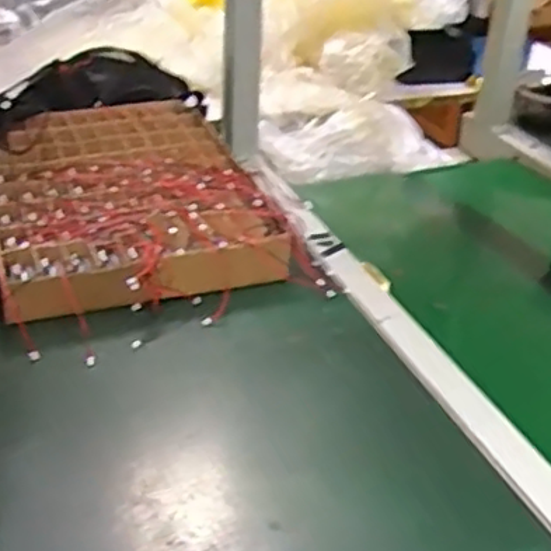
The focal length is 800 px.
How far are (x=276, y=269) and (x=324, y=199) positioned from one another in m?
0.44

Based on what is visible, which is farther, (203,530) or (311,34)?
(311,34)

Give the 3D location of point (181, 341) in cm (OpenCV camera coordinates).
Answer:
(-9.6, 6.8, 82.0)

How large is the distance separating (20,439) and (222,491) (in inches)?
7.77

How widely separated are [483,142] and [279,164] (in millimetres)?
409

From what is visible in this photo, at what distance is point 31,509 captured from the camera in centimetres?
63.9

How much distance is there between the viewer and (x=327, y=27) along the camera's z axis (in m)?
1.46

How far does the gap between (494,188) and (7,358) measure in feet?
2.90

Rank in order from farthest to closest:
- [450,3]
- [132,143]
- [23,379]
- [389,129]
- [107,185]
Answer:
[450,3], [389,129], [132,143], [107,185], [23,379]

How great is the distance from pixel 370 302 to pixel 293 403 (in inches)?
7.09

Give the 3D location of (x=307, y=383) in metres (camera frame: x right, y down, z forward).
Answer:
(0.031, 0.104, 0.771)

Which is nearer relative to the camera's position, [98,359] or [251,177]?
[98,359]

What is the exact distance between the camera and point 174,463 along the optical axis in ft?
2.25

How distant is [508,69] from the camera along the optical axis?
1343 millimetres

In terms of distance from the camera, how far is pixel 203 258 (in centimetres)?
86.3

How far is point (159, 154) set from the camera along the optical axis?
3.614 ft

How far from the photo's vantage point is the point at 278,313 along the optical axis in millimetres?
854

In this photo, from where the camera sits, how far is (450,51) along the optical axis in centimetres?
153.3

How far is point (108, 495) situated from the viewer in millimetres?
636

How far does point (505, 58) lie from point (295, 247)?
0.64 meters

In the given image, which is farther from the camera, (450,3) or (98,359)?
(450,3)

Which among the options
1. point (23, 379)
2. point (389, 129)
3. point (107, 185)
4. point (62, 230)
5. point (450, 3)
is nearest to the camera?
point (23, 379)

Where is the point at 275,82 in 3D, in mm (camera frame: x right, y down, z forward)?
(0, -313, 1314)
